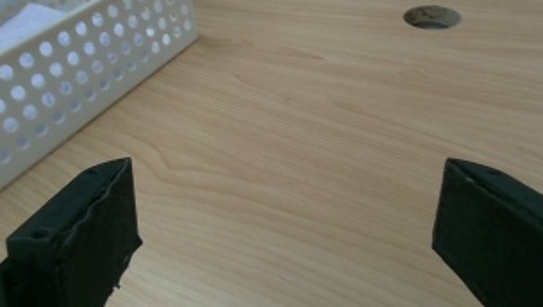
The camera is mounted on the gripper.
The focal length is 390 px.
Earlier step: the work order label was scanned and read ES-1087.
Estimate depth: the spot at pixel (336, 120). 271mm
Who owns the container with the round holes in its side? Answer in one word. Unknown
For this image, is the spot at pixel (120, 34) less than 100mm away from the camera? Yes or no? no
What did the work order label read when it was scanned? ES-1087
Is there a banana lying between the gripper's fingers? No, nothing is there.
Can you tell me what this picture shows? Two dark gripper fingers reach over a light wood-grain surface, with a white perforated basket at the upper left and a round metallic-looking disc near the top right.
